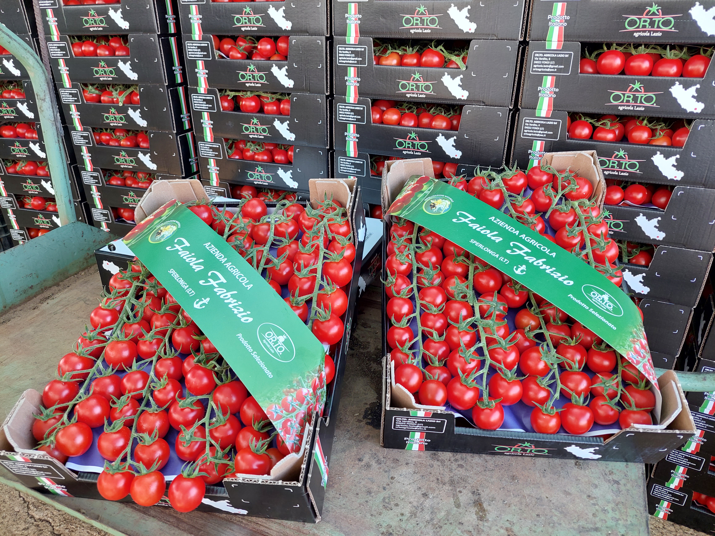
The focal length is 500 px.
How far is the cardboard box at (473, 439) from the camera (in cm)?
64.9
